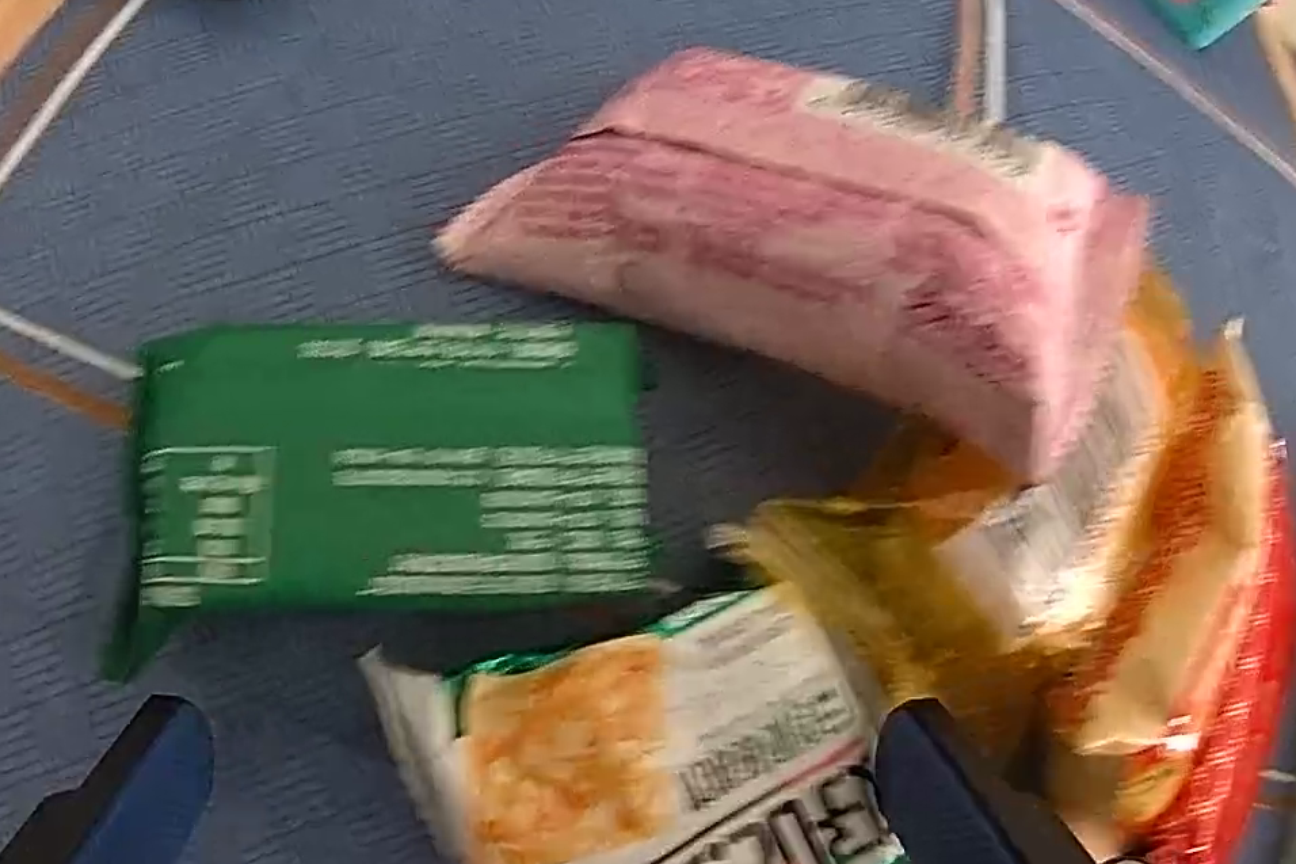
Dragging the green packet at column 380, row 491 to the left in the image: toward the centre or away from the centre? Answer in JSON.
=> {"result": "away from the centre"}
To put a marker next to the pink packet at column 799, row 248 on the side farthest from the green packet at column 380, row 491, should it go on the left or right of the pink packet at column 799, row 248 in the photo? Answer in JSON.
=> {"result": "right"}
